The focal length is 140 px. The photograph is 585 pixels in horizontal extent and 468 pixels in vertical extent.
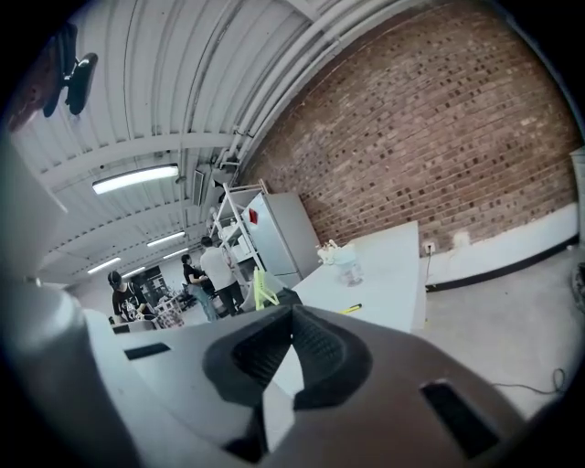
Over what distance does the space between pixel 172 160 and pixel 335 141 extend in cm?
243.7

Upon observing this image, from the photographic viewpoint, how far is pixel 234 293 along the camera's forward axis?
2.088 m

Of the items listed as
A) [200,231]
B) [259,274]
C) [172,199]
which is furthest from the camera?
[200,231]

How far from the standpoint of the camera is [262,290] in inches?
18.76

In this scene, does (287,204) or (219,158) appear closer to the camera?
(287,204)

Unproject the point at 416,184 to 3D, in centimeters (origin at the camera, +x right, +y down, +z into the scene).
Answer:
(101.7, -42.9, 88.7)

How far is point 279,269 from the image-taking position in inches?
58.71

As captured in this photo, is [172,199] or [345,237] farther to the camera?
[172,199]

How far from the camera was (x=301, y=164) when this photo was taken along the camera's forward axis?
1.595 meters

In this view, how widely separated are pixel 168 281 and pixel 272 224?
5.704 metres

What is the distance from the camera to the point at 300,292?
26.56 inches

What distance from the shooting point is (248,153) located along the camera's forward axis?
2.078 meters

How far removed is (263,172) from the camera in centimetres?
207.9

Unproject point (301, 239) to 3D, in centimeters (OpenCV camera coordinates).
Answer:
(8.2, 3.4, 148.2)

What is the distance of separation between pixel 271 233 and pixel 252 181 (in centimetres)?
145.9

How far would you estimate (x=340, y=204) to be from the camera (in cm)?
142.6

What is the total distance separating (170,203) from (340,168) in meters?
3.622
